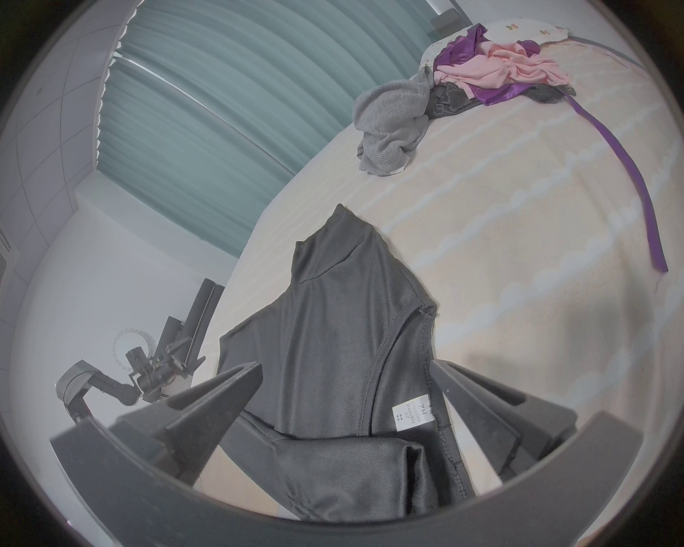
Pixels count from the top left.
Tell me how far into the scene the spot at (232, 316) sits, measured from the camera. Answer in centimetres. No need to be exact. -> 57
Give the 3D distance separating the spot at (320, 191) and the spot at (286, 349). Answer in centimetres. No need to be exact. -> 45
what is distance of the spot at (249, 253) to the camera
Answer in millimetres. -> 894
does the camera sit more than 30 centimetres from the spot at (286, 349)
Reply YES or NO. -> NO
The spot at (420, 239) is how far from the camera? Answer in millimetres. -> 191
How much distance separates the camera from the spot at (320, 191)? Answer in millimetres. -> 529
